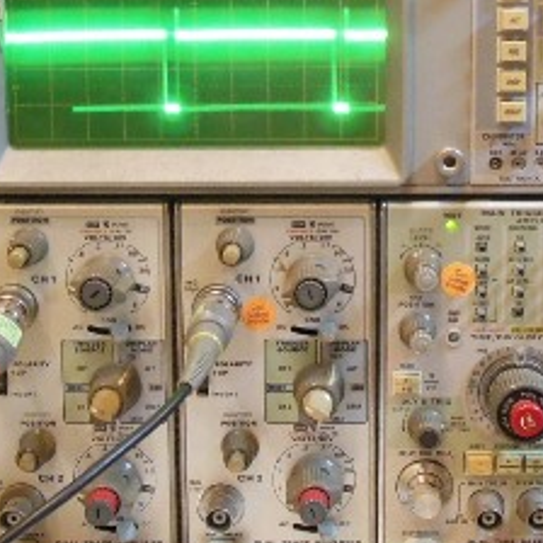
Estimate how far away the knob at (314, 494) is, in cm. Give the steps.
Edges: (316, 451), (316, 528)
True span ≈ 2.6 cm
Apparent span = 528 - 451 = 77 px
Focal length ≈ 780 px
Depth = focal length * true span / apparent span = 780 * 2.6 / 77 = 26.3 cm
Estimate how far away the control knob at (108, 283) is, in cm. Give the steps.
Edges: (72, 282), (136, 282)
True span ≈ 2.2 cm
Apparent span = 136 - 72 = 64 px
Depth = focal length * true span / apparent span = 780 * 2.2 / 64 = 26.8 cm
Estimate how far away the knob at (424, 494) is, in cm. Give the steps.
Edges: (424, 459), (424, 520)
True span ≈ 2.1 cm
Apparent span = 520 - 459 = 61 px
Depth = focal length * true span / apparent span = 780 * 2.1 / 61 = 26.9 cm
